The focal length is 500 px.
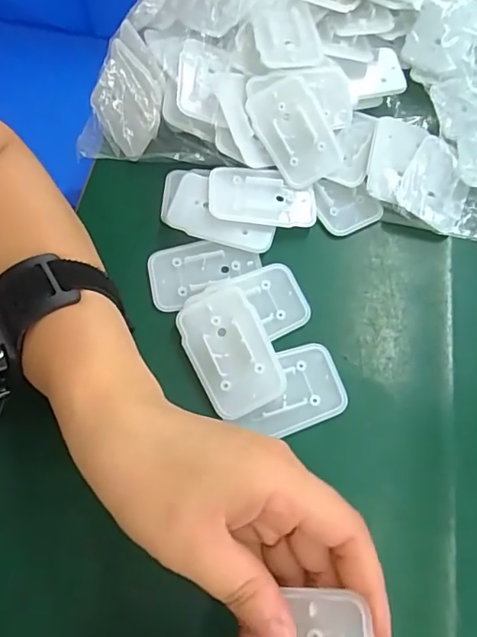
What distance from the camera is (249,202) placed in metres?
0.32

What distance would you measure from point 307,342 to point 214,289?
0.208ft

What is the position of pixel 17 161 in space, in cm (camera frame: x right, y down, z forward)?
(-12.7, -9.2, 28.6)

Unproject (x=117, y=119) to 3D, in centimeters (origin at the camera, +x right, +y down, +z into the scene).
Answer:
(-8.5, -14.1, 34.3)

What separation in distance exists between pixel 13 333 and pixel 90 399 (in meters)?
0.06

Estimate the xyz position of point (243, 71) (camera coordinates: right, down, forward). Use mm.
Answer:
(4, -172, 335)

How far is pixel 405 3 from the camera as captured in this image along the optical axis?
0.34 metres

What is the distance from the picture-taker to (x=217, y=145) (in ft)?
1.07

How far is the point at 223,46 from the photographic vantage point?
335mm

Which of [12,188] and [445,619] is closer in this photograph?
[445,619]

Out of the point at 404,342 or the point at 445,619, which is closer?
the point at 445,619

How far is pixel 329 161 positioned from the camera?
0.33 metres

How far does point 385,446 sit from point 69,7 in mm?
705

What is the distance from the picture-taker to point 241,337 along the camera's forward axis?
287 millimetres

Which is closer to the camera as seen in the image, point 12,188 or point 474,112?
point 12,188

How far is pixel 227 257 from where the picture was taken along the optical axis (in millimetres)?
316

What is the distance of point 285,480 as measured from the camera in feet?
0.64

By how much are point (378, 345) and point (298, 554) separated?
0.13 metres

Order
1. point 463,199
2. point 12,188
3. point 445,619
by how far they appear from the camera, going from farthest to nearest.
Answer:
point 463,199 > point 12,188 > point 445,619

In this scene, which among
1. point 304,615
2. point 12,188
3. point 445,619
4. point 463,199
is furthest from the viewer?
point 463,199

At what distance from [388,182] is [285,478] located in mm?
203

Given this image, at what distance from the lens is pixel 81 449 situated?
0.21 metres

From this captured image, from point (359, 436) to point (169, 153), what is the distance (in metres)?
0.21
